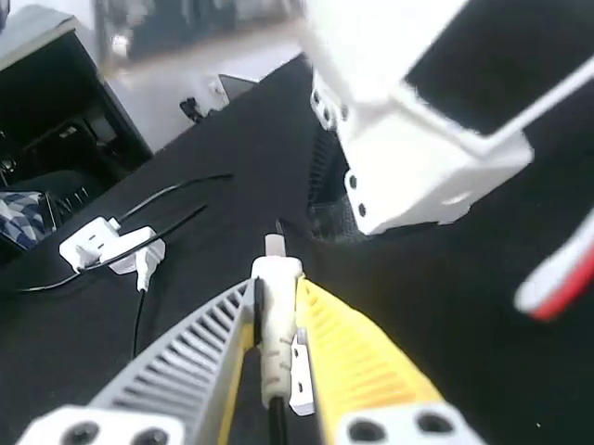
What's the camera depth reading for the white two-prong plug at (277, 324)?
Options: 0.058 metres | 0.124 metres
0.124 metres

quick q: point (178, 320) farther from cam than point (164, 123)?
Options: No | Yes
No

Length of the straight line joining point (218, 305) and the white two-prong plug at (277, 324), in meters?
0.021 metres

